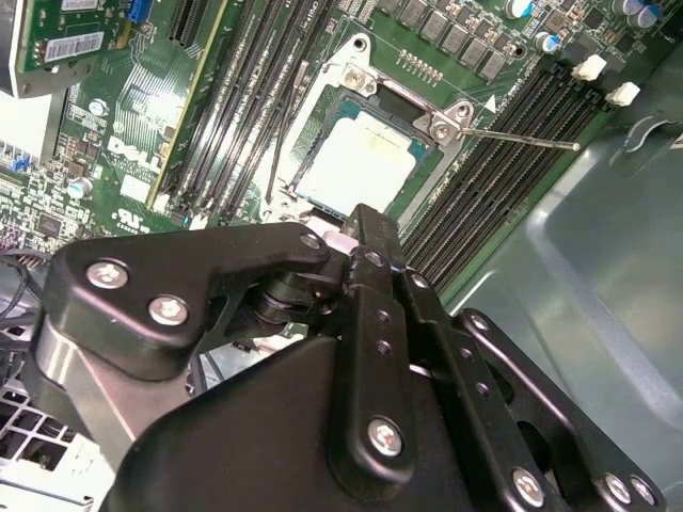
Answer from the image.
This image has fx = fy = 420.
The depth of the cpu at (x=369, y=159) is 8.0 inches.
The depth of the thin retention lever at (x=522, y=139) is 7.7 inches.
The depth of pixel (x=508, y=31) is 7.1 inches.
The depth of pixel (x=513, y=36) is 7.1 inches.
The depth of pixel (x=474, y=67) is 7.4 inches.
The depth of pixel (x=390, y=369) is 3.1 inches.
